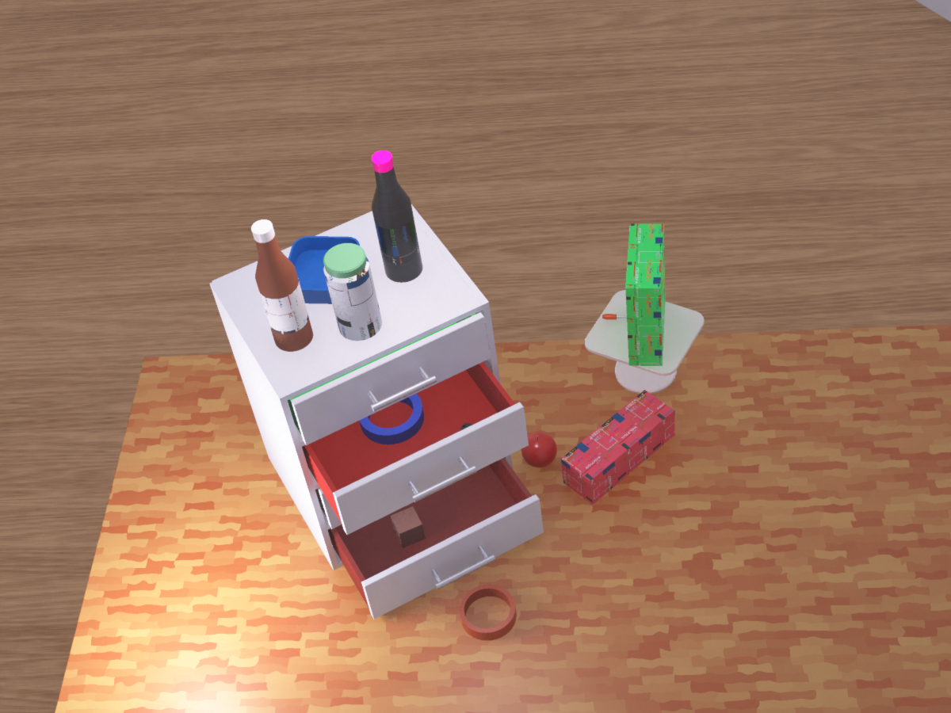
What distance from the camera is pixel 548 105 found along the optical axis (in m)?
4.459

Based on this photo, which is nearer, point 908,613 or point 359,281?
point 359,281

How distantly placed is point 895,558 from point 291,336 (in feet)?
3.420

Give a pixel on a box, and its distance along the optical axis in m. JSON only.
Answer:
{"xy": [645, 295], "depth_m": 2.481}

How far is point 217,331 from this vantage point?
3976 millimetres

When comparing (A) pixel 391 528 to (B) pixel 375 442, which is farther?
(A) pixel 391 528

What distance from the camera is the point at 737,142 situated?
4.258 metres

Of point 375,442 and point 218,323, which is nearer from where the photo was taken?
point 375,442

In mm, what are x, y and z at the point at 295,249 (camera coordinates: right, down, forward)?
(-286, -170, 2381)

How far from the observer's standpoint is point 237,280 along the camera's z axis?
237.7cm

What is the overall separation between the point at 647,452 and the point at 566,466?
15.7 cm

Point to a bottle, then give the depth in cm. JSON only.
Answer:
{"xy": [395, 223], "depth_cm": 224.0}

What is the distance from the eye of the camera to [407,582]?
7.954 ft

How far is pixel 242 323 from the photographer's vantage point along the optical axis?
2.311 metres

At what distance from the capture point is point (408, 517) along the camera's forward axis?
252.1 cm

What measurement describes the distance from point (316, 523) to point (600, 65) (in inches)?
97.92

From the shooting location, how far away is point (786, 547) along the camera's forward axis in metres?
2.468

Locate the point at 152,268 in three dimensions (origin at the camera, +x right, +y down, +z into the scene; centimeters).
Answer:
(-90.1, -24.7, 416.8)

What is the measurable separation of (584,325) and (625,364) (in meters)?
1.092
